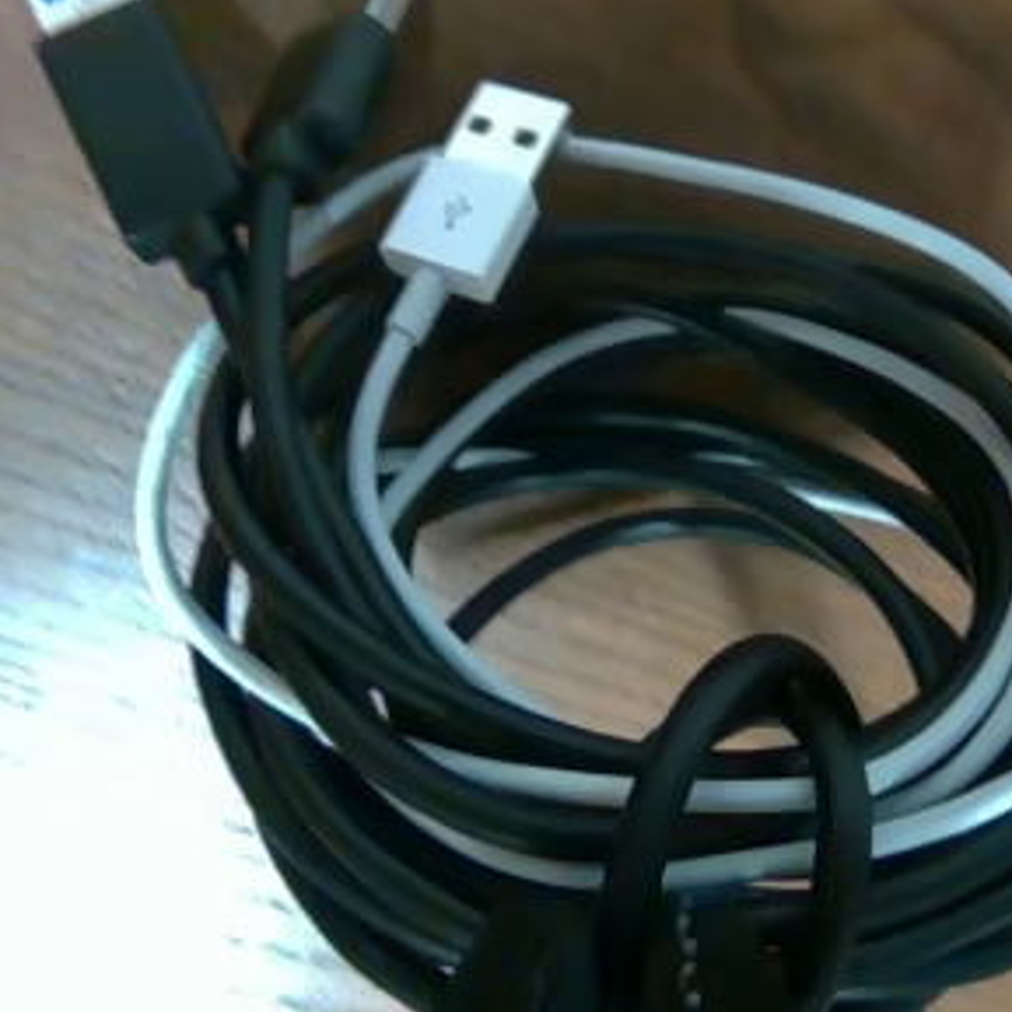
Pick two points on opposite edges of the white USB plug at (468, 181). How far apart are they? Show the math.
Actual size ≈ 1.4 cm
Endpoints: (428, 161), (538, 216)
Apparent size = √((538 - 428)² + (216 - 161)²) = 123 px
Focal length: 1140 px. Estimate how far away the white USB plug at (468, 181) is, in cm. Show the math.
Depth = focal length · actual size / apparent size = 1140 · 1.4 / 123 = 13.0 cm
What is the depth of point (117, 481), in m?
0.154
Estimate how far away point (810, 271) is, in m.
0.145
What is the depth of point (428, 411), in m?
0.158
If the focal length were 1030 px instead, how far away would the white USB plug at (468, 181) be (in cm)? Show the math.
Depth = focal length · actual size / apparent size = 1030 · 1.4 / 123 = 11.7 cm
